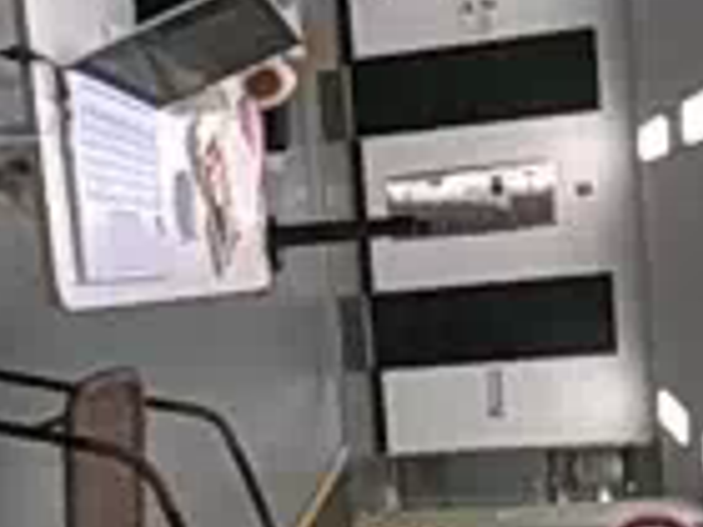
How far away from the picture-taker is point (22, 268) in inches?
109.68

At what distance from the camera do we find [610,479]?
969.9 centimetres

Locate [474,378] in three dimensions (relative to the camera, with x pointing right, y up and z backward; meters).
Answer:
(1.036, -1.016, -9.620)

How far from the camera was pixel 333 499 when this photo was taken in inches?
312.79

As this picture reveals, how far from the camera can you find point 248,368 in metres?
5.586

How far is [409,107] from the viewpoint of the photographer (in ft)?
29.548

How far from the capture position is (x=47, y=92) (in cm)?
116.1

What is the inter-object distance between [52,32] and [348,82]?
25.875 ft

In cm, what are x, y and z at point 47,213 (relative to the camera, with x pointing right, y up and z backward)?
(-32.8, 5.4, -114.9)

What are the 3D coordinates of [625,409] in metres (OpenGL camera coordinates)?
(2.313, -1.266, -9.607)

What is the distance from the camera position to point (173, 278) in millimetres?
1574

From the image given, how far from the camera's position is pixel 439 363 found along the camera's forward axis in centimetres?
960.1

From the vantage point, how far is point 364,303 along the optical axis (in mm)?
9427
